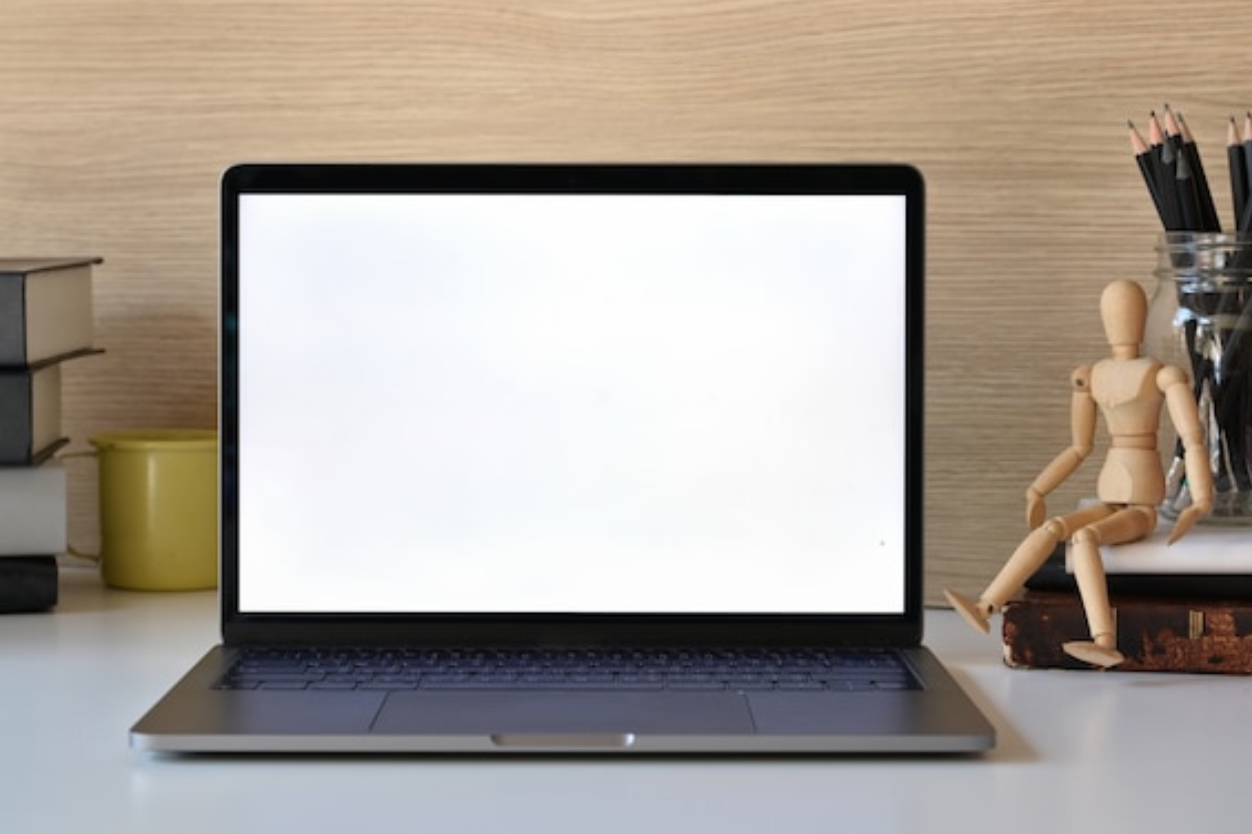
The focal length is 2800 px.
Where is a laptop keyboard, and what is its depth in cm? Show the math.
Pixel: (564, 668)
Opposite edges: (225, 675), (917, 682)
Size in pixels = sqrt((917 - 225)**2 + (682 - 675)**2) = 692 px
Real size ~ 28.7 cm
Distance from the camera = focal length * real size / size in pixels = 2800 * 28.7 / 692 = 116.1 cm
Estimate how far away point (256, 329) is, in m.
1.21
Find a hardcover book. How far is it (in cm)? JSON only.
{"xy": [1175, 635], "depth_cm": 118.4}
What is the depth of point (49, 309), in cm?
131.6
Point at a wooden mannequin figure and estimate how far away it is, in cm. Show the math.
Pixel: (1119, 471)
Opposite edges: (1066, 648), (1146, 298)
Size in pixels = sqrt((1146 - 1066)**2 + (648 - 298)**2) = 359 px
Real size ~ 15.7 cm
Distance from the camera = focal length * real size / size in pixels = 2800 * 15.7 / 359 = 122.5 cm
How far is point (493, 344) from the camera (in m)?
1.21
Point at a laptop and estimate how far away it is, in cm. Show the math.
Pixel: (571, 464)
Opposite edges: (225, 471), (917, 458)
Size in pixels = sqrt((917 - 225)**2 + (471 - 458)**2) = 692 px
Real size ~ 29.9 cm
Distance from the camera = focal length * real size / size in pixels = 2800 * 29.9 / 692 = 121.0 cm
